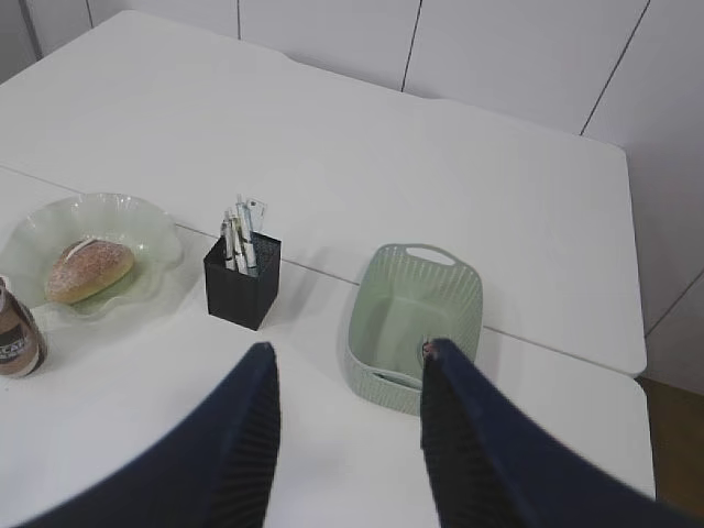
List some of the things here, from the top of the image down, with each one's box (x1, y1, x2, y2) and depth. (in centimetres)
pale green bowl: [0, 194, 183, 318], 71.8 cm
white marker: [221, 216, 235, 271], 68.6 cm
black pen holder: [204, 233, 280, 330], 68.5 cm
bread roll: [46, 239, 134, 304], 68.6 cm
green plastic basket: [344, 244, 483, 415], 78.4 cm
brown jar: [0, 277, 47, 377], 60.3 cm

